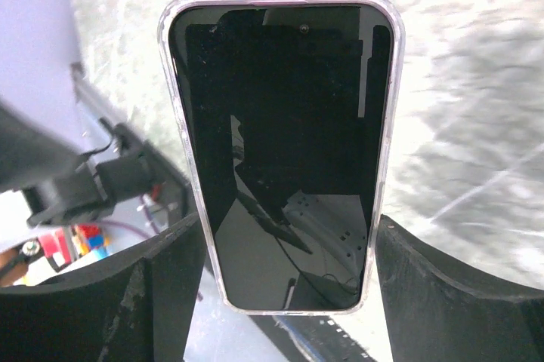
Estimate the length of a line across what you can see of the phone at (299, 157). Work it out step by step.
Real size ≈ 7.5 cm
Opposite edges: (187, 157), (387, 157)
Size in the image = 387 − 187 = 200 px
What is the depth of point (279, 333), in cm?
38.7
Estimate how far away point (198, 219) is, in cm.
13.4
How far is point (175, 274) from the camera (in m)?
0.108
